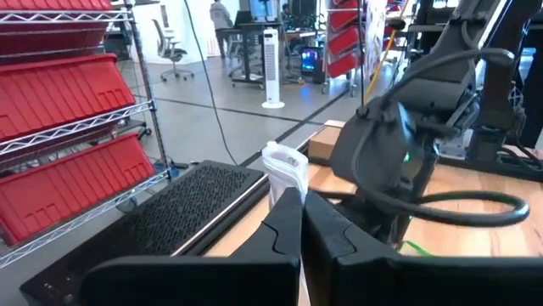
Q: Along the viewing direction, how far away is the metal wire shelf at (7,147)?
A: 77.6 cm
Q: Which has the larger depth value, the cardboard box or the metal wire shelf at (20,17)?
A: the metal wire shelf
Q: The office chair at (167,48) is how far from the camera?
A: 526.9 cm
